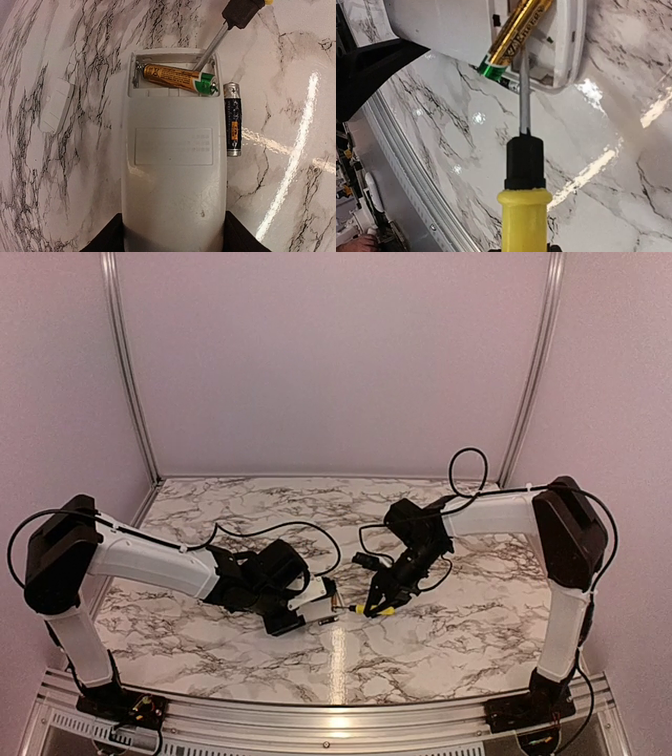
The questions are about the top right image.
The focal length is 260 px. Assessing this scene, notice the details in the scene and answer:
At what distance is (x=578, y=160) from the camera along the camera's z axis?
0.395 feet

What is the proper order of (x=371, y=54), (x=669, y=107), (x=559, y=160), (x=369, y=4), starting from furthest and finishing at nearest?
1. (x=369, y=4)
2. (x=371, y=54)
3. (x=559, y=160)
4. (x=669, y=107)

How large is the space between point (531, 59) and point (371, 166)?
603 mm

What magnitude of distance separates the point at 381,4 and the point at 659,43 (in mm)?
277

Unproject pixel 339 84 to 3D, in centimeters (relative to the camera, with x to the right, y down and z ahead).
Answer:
(-10.2, -2.5, 13.9)

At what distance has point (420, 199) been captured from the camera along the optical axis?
0.33 m

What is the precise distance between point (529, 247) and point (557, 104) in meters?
0.07

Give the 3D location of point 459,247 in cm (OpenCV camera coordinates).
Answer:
(-5.5, 14.7, 29.2)

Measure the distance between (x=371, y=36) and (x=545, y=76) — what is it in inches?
11.29

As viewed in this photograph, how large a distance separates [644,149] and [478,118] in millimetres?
107

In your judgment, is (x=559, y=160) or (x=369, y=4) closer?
(x=559, y=160)

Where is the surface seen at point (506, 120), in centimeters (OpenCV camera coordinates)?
(0.1, -0.3, 15.0)

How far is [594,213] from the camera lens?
0.401 ft

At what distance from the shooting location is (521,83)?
0.319ft

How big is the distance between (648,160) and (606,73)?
0.128 feet

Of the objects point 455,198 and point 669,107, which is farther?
point 455,198

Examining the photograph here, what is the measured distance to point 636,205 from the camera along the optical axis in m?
0.10

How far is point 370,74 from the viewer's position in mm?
142

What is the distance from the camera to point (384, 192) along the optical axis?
57.8cm

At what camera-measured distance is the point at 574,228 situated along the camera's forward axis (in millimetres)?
137

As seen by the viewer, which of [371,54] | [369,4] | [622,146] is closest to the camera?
[622,146]

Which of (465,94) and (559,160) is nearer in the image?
(559,160)

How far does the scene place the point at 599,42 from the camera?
94 millimetres
